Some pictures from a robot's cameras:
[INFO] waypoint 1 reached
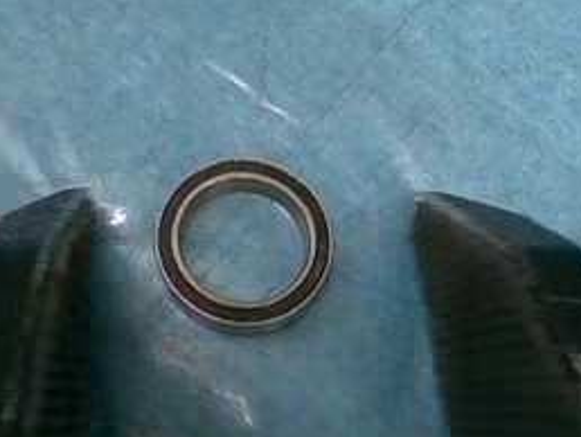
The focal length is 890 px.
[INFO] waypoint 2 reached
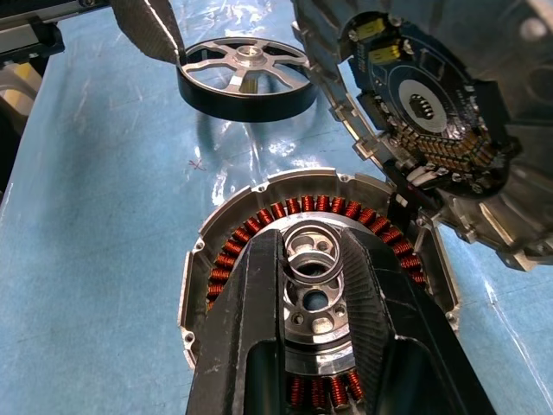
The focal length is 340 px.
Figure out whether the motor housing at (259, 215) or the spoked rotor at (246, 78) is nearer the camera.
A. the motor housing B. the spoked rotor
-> A
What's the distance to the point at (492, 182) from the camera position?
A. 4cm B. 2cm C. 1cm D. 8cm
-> D
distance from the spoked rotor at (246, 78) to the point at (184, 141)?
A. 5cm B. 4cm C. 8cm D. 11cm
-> A
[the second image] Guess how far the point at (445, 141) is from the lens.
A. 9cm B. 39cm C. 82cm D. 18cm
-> A
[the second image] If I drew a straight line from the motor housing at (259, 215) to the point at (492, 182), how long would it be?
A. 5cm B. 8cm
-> B
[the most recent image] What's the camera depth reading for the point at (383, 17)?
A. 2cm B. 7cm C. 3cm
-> B
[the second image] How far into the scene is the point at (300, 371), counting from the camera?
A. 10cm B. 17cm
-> A
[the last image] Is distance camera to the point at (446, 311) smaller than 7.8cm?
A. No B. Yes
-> A
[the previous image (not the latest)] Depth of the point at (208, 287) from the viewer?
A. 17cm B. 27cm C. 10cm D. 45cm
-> C
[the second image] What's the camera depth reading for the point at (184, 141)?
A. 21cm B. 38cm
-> A
